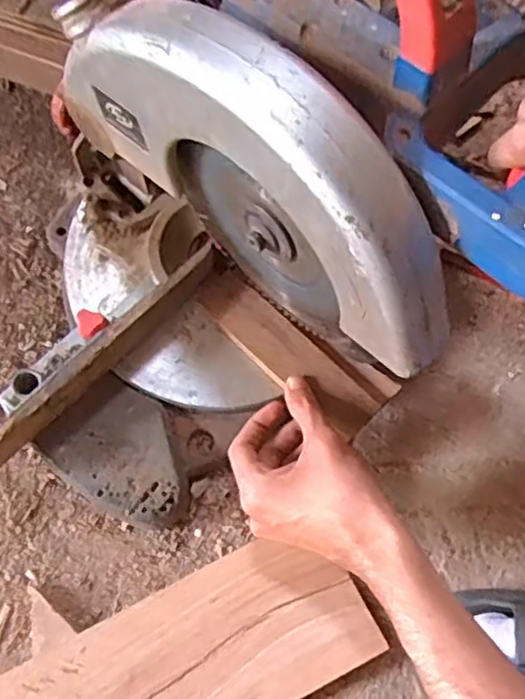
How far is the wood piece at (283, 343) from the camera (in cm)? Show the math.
Endpoints: (203, 285), (377, 411)
Actual size ≈ 15.3 cm
Apparent size = √((377 − 203)² + (411 − 285)²) = 215 px
Focal length ≈ 670 px
Distance = focal length × actual size ÷ apparent size = 670 × 15.3 ÷ 215 = 47.7 cm
